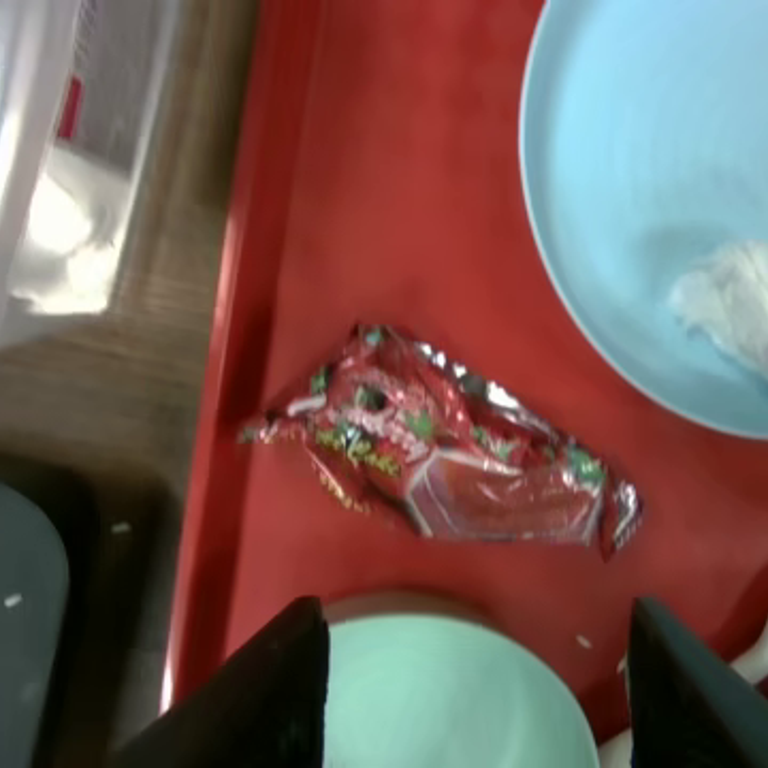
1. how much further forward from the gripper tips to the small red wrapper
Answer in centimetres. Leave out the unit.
10.7
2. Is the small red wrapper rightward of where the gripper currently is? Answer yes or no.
no
